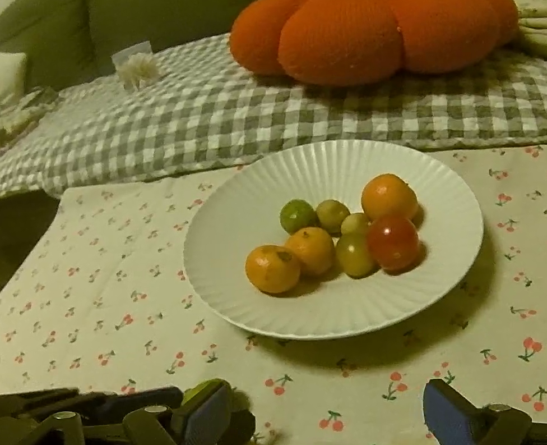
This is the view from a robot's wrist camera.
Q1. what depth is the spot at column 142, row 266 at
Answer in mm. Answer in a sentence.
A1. The depth of the spot at column 142, row 266 is 377 mm.

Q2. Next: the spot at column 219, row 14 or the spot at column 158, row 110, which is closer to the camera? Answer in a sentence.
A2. Of the spot at column 219, row 14 and the spot at column 158, row 110, the lower depth value goes to the spot at column 158, row 110.

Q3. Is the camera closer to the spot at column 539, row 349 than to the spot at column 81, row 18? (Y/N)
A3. Y

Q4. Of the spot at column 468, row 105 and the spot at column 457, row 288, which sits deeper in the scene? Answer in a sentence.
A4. Looking at the spot at column 468, row 105 and the spot at column 457, row 288, the one further back is the spot at column 468, row 105.

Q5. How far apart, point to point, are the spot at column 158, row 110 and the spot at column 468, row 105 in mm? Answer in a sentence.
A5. The straight-line distance between the spot at column 158, row 110 and the spot at column 468, row 105 is 373 mm.

